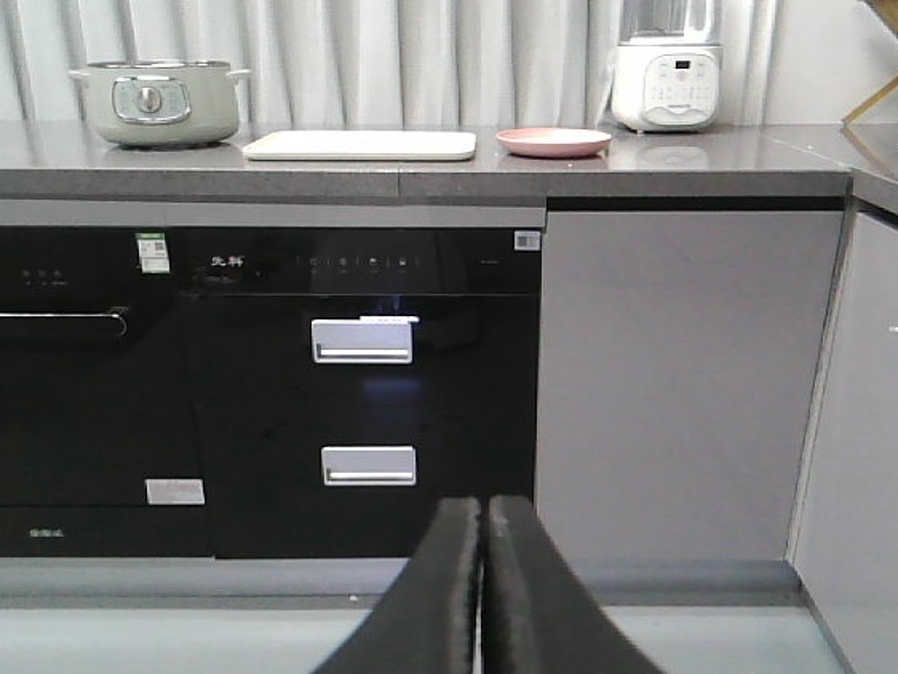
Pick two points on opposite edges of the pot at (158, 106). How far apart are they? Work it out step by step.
Real size ≈ 13.6 cm
Edge pixels: (158, 61), (158, 144)
Size in pixels = 144 − 61 = 83 px
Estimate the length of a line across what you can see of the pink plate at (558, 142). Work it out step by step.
Real size ≈ 17.5 cm
Edge pixels: (500, 142), (607, 142)
Size in pixels = 607 − 500 = 107 px
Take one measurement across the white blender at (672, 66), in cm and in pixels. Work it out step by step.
Real size ≈ 20.2 cm
Edge pixels: (615, 66), (719, 66)
Size in pixels = 719 − 615 = 104 px
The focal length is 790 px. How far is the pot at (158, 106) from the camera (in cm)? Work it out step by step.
Depth = focal length × real size ÷ size in pixels = 790 × 13.6 ÷ 83 = 129.4 cm
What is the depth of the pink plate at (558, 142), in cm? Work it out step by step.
Depth = focal length × real size ÷ size in pixels = 790 × 17.5 ÷ 107 = 129.2 cm
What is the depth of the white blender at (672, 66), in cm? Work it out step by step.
Depth = focal length × real size ÷ size in pixels = 790 × 20.2 ÷ 104 = 153.4 cm
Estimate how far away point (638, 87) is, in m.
1.561
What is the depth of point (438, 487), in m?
1.416
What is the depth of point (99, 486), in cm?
140.6
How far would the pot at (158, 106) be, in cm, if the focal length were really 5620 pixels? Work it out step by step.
Depth = focal length × real size ÷ size in pixels = 5620 × 13.6 ÷ 83 = 920.9 cm
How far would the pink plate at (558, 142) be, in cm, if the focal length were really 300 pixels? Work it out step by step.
Depth = focal length × real size ÷ size in pixels = 300 × 17.5 ÷ 107 = 49.1 cm
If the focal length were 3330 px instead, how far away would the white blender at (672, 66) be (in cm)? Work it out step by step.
Depth = focal length × real size ÷ size in pixels = 3330 × 20.2 ÷ 104 = 646.8 cm
